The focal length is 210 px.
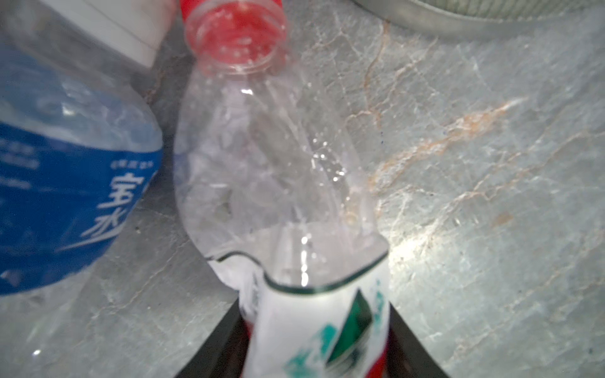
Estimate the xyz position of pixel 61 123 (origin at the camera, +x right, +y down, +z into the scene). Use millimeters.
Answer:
(-56, -13, 49)

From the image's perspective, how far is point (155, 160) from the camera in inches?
2.88

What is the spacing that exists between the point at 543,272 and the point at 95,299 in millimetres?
242

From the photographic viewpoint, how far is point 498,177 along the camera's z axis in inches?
4.22

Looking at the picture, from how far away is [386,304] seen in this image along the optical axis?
6.1cm

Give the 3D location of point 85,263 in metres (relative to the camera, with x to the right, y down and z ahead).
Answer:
(-0.073, 0.024, 0.070)

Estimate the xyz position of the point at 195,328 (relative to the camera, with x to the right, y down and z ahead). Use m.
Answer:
(-0.061, 0.073, 0.116)

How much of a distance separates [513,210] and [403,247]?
59 mm

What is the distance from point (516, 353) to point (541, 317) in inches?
0.98

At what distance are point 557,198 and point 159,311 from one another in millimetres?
217

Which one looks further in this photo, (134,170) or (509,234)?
(509,234)

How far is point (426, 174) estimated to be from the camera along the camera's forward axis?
10.6 centimetres

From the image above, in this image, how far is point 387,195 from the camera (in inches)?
4.21

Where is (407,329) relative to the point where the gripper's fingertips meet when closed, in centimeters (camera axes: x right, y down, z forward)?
(3.5, -0.6, -2.3)

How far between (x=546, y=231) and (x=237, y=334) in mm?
159

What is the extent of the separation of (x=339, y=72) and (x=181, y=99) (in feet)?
0.24

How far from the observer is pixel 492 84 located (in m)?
0.10

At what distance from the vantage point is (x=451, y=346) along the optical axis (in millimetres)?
124

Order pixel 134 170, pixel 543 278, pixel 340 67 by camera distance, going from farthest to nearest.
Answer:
pixel 543 278 > pixel 340 67 > pixel 134 170

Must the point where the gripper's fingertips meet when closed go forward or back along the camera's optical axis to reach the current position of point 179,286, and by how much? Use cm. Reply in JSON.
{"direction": "forward", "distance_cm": 1.8}

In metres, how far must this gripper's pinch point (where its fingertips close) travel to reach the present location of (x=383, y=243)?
0.05

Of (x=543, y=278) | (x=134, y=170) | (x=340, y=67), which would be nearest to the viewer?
(x=134, y=170)

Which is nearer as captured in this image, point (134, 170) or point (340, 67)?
point (134, 170)

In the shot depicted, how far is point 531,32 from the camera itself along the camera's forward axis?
0.10 metres

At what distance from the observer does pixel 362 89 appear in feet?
0.32

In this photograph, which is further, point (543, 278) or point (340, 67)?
point (543, 278)

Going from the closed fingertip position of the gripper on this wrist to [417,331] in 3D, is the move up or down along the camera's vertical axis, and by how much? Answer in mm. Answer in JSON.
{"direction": "down", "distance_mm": 26}
